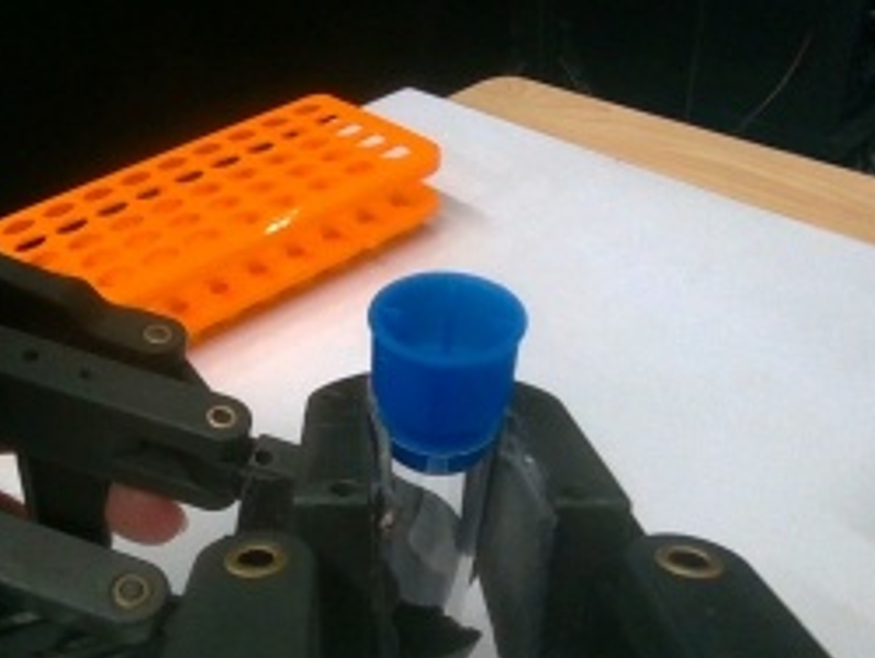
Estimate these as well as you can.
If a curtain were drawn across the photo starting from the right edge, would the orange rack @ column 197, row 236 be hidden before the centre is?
No.

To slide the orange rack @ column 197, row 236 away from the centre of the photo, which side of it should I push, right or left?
Right.

